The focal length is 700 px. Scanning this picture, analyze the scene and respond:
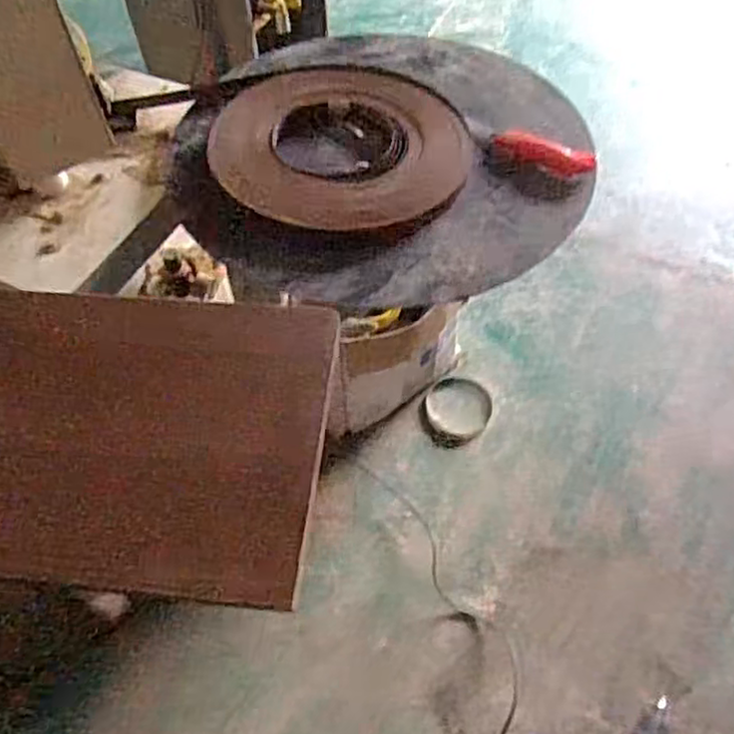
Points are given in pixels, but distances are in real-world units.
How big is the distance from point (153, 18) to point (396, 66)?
571 millimetres

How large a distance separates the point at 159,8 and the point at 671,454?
1.43 m

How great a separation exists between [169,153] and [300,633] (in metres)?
0.94

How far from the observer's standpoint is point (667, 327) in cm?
185.5

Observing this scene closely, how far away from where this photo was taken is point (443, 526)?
4.947ft

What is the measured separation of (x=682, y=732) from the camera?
4.280ft

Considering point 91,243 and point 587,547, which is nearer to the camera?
point 91,243

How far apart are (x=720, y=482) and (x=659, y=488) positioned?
0.12m

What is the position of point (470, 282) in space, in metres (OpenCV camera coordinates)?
(0.123, -0.101, 0.833)

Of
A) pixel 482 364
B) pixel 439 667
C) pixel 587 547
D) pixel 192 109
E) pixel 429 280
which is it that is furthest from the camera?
pixel 482 364

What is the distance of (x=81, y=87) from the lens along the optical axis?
70.9 centimetres

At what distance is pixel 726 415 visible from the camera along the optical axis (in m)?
1.75

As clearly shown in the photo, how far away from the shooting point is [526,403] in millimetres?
1701

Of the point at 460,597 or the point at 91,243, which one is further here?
the point at 460,597

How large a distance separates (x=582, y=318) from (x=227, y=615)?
1.18 meters

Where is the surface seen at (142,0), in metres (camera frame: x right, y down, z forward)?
(-0.441, -0.719, 1.339)

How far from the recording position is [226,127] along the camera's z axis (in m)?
0.96

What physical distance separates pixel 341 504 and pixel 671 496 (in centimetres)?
72.2

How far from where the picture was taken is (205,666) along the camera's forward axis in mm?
1346

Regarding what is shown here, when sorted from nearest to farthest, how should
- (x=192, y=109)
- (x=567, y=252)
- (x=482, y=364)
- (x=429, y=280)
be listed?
(x=429, y=280) < (x=192, y=109) < (x=482, y=364) < (x=567, y=252)

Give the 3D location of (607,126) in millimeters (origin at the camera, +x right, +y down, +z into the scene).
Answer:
(864, -865, 2504)

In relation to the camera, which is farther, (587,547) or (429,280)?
(587,547)

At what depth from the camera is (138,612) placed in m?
1.35
